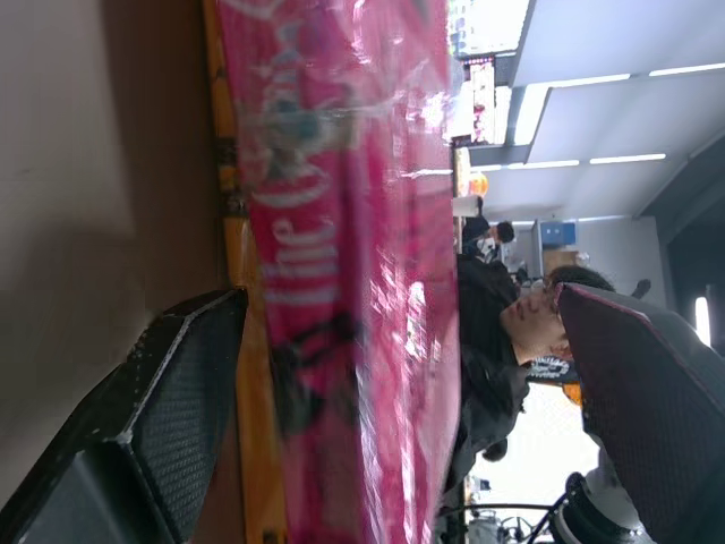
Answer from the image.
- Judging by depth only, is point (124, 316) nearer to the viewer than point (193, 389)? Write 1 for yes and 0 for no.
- 0
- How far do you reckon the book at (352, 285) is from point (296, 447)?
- about 35mm
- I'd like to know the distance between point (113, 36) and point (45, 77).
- about 22mm
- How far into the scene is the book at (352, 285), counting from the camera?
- about 85mm
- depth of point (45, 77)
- about 81mm
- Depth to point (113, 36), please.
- about 96mm
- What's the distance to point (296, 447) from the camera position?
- about 90mm
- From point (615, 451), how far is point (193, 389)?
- about 75mm
